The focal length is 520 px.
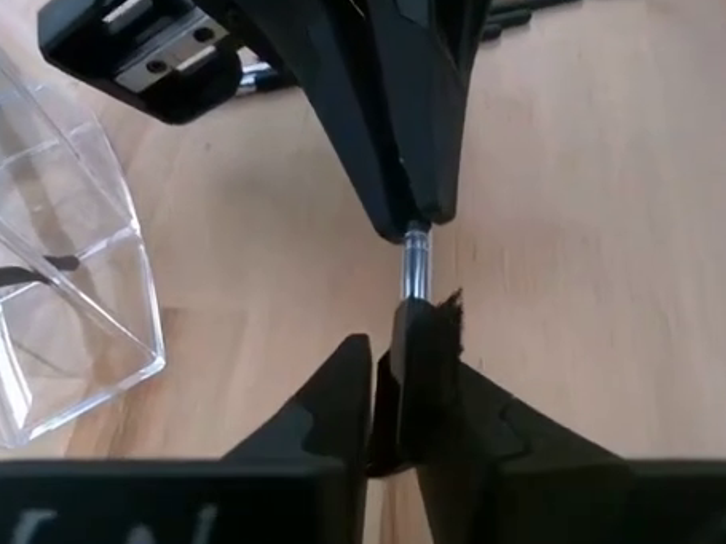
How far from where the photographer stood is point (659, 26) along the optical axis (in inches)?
8.55

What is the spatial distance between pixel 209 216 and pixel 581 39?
17.0 cm

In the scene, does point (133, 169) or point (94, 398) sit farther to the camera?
point (133, 169)

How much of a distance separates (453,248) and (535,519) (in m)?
0.12

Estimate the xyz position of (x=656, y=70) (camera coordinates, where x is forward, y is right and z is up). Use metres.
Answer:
(0.204, 0.114, 0.078)

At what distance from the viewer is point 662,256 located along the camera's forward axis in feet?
0.53

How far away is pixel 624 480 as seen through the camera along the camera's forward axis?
0.04m

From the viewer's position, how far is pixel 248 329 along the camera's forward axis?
6.42 inches

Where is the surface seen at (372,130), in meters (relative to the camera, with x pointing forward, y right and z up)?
(0.110, 0.002, 0.030)

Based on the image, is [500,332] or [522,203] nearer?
[500,332]

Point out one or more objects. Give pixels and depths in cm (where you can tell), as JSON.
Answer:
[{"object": "cup", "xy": [19, 283]}, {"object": "brush", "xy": [415, 272], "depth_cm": 10.4}]

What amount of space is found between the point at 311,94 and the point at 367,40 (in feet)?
0.06

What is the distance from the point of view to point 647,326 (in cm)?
14.9

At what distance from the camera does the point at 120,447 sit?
0.482ft

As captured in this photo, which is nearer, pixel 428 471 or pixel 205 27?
pixel 428 471

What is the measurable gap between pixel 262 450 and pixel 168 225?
14.9 cm

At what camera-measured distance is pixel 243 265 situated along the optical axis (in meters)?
0.18

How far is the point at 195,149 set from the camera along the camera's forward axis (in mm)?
212
